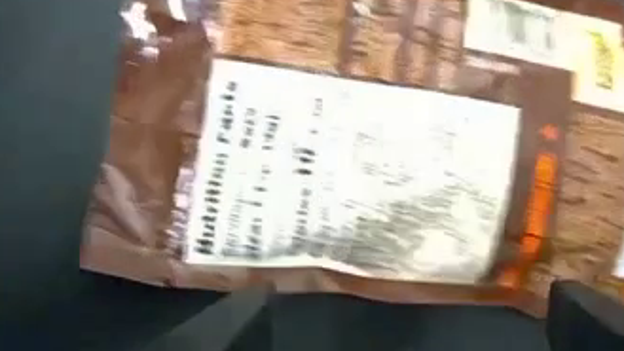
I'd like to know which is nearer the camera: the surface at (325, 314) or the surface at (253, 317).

surface at (253, 317)

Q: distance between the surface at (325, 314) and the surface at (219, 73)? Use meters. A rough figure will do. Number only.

0.05

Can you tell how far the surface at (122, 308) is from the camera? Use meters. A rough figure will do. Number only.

0.12

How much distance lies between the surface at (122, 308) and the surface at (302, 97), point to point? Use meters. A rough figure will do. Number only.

0.05

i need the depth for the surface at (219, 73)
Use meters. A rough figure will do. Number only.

0.12

